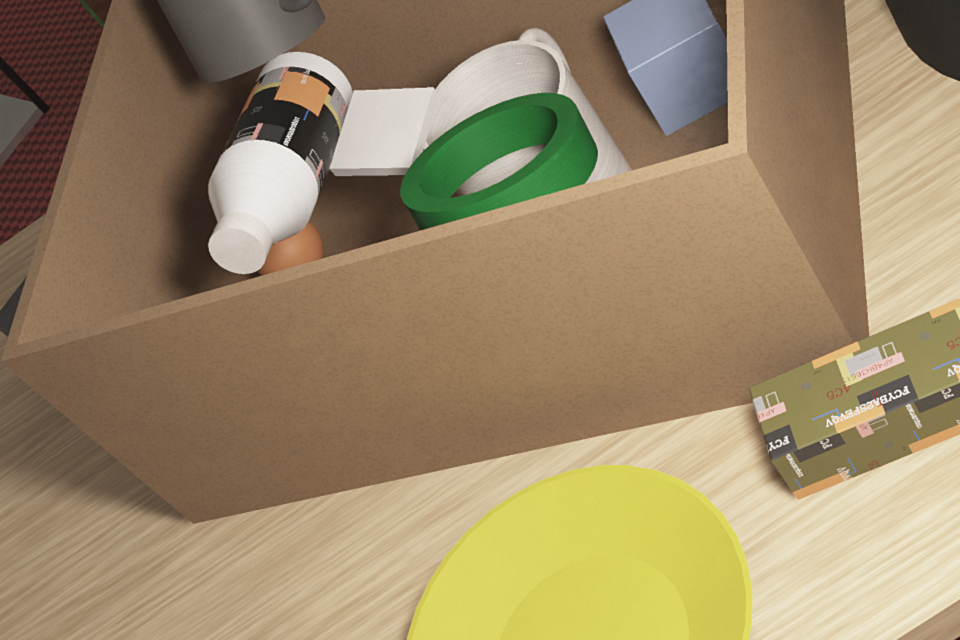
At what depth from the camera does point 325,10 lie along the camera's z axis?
105.1cm

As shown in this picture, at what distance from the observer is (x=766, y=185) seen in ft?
2.355

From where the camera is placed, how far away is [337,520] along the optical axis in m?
0.929

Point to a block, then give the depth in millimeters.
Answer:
[673,57], 939 millimeters

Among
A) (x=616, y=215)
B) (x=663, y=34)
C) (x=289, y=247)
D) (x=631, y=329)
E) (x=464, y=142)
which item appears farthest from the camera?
(x=289, y=247)

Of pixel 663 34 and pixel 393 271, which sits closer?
pixel 393 271

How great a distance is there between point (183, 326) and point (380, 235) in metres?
0.240

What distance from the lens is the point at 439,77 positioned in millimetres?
1089

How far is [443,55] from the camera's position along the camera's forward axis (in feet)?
3.521

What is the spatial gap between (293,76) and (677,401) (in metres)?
0.282

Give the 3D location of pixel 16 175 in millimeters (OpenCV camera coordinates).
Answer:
(-718, -224, 2639)

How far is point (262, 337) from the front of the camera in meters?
0.831

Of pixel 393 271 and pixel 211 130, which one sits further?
pixel 211 130

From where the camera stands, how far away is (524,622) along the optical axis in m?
0.825

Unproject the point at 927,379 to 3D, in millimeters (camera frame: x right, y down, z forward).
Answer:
(199, 26, 756)

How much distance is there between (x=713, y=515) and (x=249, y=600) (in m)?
0.279

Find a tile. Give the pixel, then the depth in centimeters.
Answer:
(384, 131), 93.2 centimeters

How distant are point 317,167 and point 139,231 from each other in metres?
0.138

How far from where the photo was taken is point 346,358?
839mm
